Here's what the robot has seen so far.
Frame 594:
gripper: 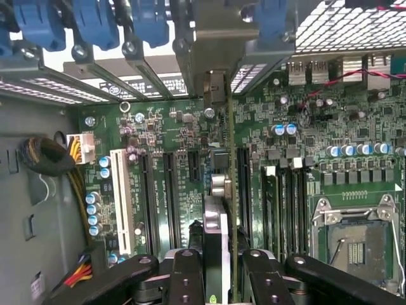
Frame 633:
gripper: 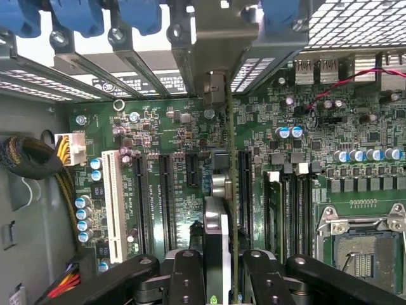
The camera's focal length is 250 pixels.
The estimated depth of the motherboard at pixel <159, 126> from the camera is 0.19 metres.
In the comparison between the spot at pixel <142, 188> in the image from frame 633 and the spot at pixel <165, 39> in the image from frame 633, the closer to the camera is the spot at pixel <165, 39> in the image from frame 633.
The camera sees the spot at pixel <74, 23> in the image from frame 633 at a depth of 0.07 metres.
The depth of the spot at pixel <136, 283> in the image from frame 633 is 0.09 metres.
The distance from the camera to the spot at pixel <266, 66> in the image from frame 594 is 0.12 metres.
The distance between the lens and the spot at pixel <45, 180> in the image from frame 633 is 0.17 metres.
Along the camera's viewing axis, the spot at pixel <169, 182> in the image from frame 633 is 0.20 metres out.
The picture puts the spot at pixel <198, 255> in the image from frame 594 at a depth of 0.11 metres.
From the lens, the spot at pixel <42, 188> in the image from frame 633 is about 0.17 metres away.
